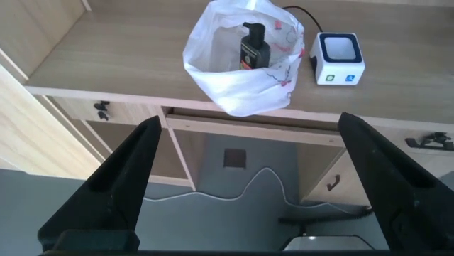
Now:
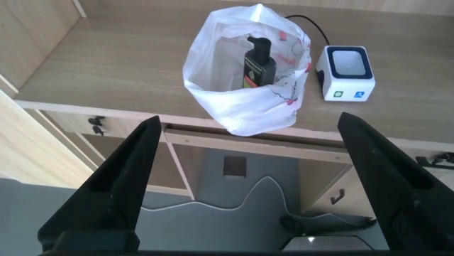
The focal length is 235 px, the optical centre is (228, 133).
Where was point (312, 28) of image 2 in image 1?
[306, 18]
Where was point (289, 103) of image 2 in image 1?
[282, 85]
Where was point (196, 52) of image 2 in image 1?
[195, 38]
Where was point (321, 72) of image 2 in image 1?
[314, 58]
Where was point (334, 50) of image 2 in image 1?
[326, 37]
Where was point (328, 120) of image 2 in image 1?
[320, 102]
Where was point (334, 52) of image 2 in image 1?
[326, 39]
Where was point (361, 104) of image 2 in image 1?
[352, 87]
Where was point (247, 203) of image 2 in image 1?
[247, 193]
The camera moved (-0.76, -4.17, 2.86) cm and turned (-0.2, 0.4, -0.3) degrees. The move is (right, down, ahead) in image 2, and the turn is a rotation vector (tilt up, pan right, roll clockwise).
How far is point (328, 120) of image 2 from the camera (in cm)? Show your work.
Same point in image 1: (320, 102)
Lens distortion: small
Without the rotation = (320, 102) rotated by (0.2, -0.4, 0.3) degrees = (318, 102)
Shift in y = 102 - 120 = -18 px
Pixels from centre = 102 - 133 = -31 px
Depth = (focal length × move down - pixels from centre × move ahead) / shift = (235 × (-4.17) - (-31) × 2.86) / (-18) = (-979.95 - (-88.66)) / (-18) = -891.29 / (-18) = 49.5 cm
